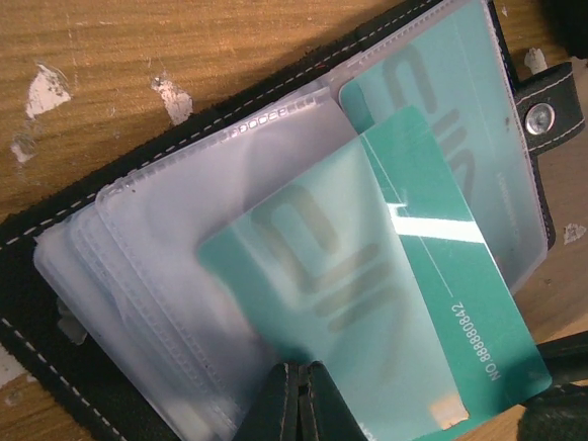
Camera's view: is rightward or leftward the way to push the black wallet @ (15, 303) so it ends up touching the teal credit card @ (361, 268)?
rightward
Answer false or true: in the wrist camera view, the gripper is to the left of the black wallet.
false
